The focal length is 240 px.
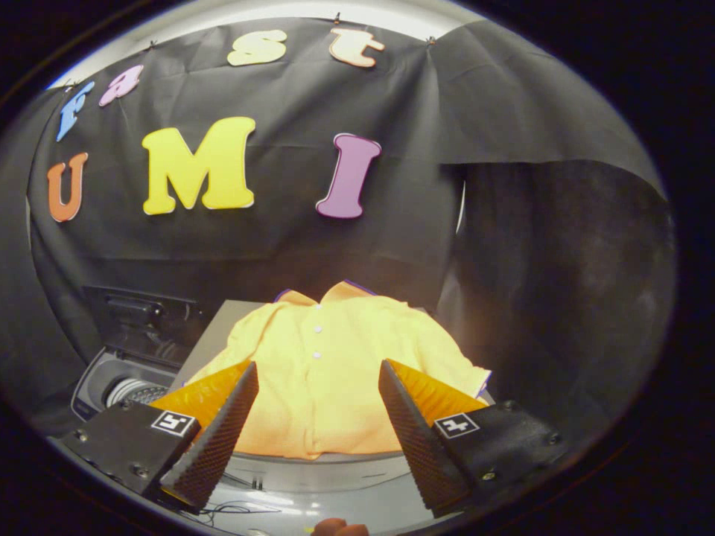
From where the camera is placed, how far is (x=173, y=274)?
0.61 meters

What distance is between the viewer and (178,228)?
55.8 centimetres

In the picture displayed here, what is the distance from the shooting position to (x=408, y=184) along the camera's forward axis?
26.15 inches

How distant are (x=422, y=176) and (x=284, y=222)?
440 millimetres

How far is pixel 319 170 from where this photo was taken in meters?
0.60

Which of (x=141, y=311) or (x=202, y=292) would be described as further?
(x=202, y=292)

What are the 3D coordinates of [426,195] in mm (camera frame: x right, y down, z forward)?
(214, -250, 677)

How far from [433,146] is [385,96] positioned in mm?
229

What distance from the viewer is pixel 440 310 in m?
0.76

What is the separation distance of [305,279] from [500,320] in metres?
0.59

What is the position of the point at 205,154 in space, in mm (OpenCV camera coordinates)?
(-402, -365, 485)

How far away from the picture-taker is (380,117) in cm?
56.6

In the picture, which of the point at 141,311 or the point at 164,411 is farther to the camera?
the point at 141,311

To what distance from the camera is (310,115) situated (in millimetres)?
519

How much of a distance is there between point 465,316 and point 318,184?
23.71 inches

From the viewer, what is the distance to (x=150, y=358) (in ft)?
1.19

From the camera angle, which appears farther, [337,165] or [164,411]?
[337,165]
